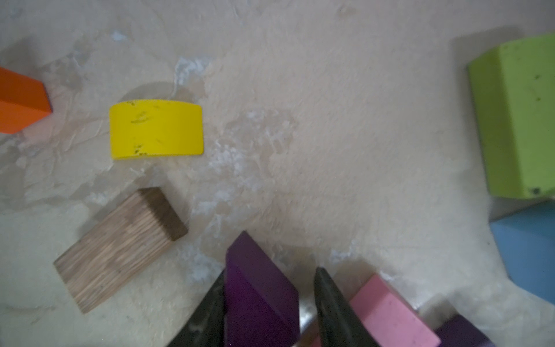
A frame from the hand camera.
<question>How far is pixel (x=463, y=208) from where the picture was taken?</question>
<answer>Roughly 9.6 centimeters</answer>
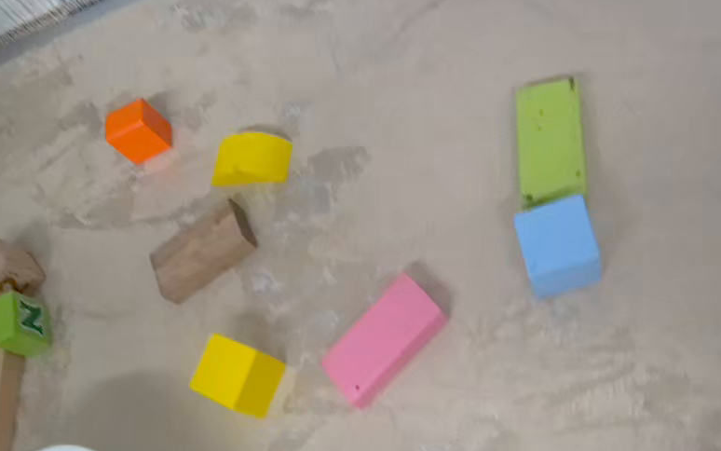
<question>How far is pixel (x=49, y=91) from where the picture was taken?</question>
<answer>Roughly 50.7 centimeters</answer>
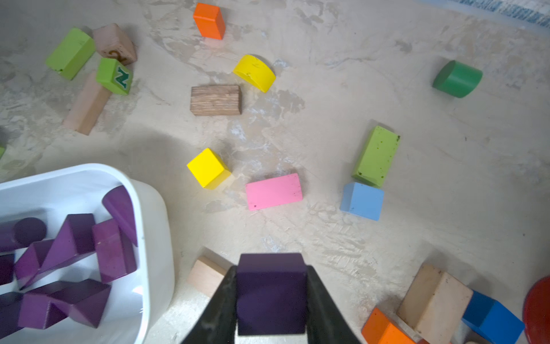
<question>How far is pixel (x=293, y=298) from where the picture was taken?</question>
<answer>Roughly 8.2 centimeters</answer>
